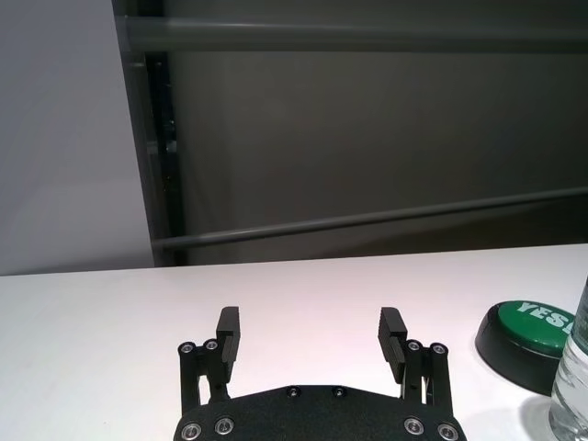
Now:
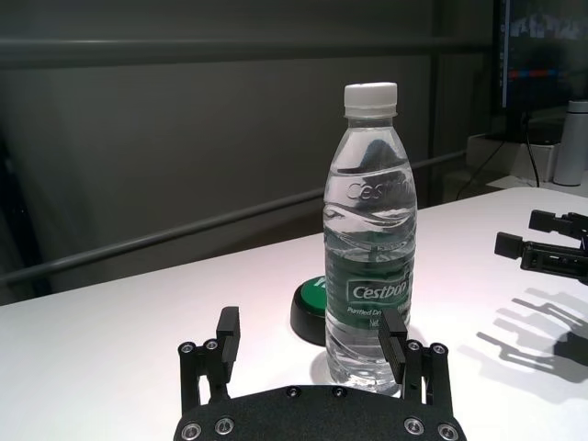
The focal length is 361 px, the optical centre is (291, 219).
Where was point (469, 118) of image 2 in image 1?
out of view
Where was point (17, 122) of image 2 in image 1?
[188, 104]
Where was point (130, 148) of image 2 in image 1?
[278, 137]
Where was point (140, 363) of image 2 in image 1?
[302, 355]
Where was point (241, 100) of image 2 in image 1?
[393, 97]
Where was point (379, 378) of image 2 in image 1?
out of view
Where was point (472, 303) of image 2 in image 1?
out of view
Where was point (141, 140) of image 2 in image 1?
[289, 129]
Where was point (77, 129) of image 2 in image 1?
[235, 114]
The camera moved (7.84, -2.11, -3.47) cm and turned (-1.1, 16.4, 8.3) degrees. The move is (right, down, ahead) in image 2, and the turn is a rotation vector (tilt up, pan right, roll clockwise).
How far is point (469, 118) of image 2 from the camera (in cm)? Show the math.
In image 1: out of view, so can't triangulate
Depth by eye ≈ 143.8 cm
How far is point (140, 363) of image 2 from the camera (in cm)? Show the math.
In image 1: (302, 355)
Lens distortion: small
Corrected for the turn = (302, 355) rotated by (1.1, -16.4, -8.3) degrees = (217, 355)
Disparity in x = 217 − 140 = 77 px
Pixels from centre = 217 − 291 = -74 px
Depth = (focal length × move right − pixels from centre × move ahead) / disparity = (361 × 7.84 − (-74) × (-3.47)) / 77 = (2830.24 − 256.78) / 77 = 2573.46 / 77 = 33.4 cm
